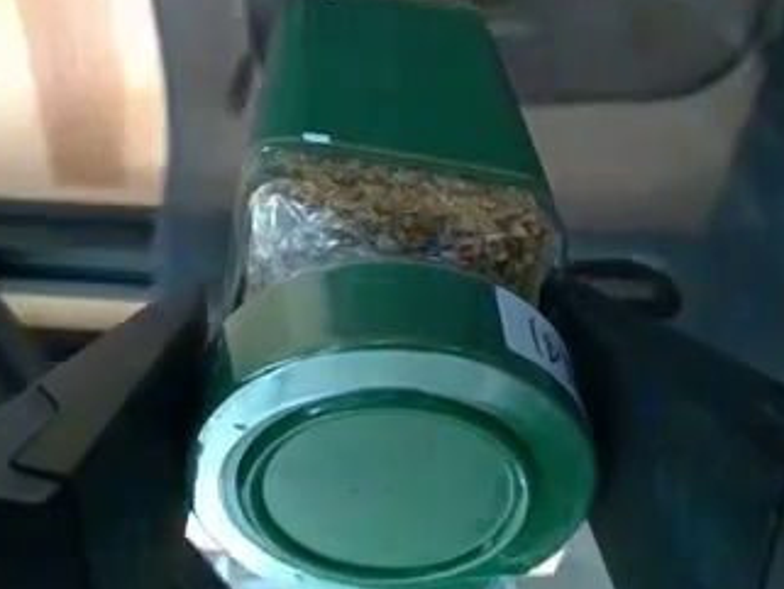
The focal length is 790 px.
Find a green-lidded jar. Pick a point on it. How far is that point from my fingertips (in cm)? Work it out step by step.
Where the fingertips would meet: at (360, 323), depth ≈ 11.0 cm
Green-lidded jar: at (396, 460), depth ≈ 8.2 cm
Ahead = object depth - fingertip depth = 8.2 - 11.0 = -2.8 cm
Right of the fingertips ≈ 0.1 cm
Down from the fingertips ≈ 0.9 cm
Straight-line distance = sqrt(ahead^2 + right^2 + down^2) = sqrt((-2.8)^2 + 0.1^2 + 0.9^2) = 2.9 cm
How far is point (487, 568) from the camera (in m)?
0.088
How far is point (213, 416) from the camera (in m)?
0.080
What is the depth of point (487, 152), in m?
0.108
